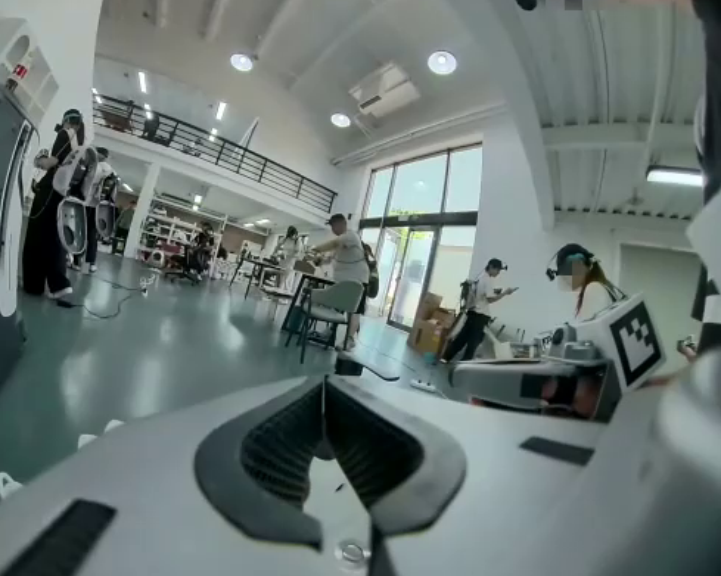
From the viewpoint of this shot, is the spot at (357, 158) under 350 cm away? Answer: no
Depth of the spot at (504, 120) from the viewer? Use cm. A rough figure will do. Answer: 330 cm
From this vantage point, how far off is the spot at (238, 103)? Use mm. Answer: 4239 mm
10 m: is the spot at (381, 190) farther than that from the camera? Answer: no
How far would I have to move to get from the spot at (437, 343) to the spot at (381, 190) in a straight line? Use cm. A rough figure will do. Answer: 474 cm
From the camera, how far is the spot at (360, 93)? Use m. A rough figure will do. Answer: 4.10 m
